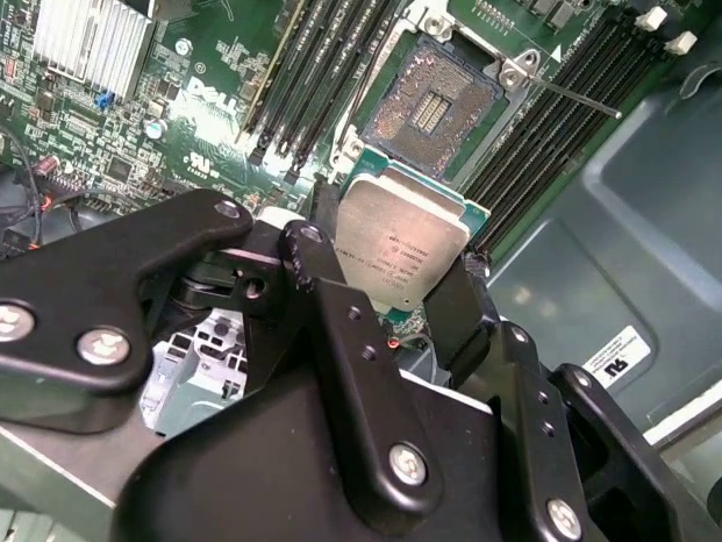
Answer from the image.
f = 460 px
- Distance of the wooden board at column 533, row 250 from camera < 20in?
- No wooden board in view, so I can't say.
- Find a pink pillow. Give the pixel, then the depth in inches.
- This image doesn't seem to have a pink pillow in it.
- More than 16in between the camera and the point at column 266, row 72?
- no
